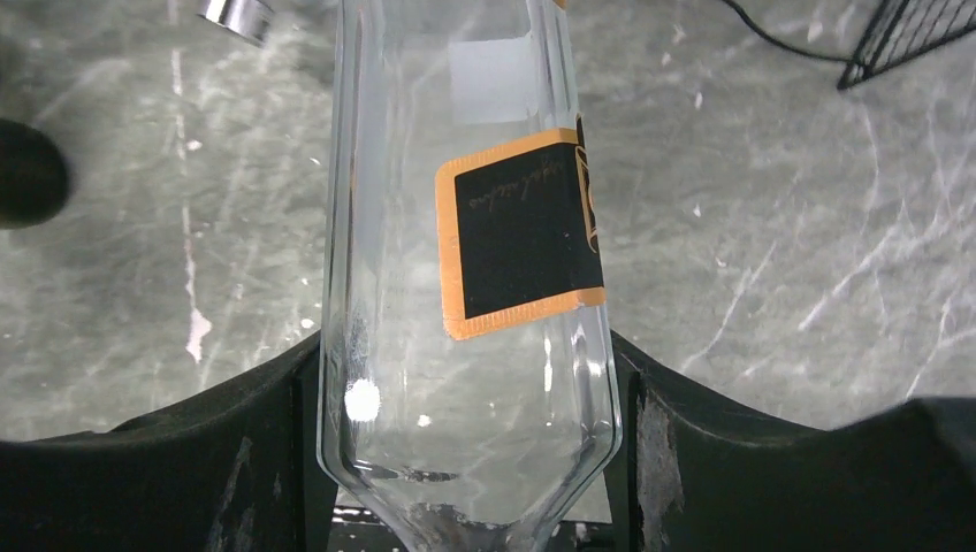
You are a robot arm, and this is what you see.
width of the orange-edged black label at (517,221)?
3.4 cm
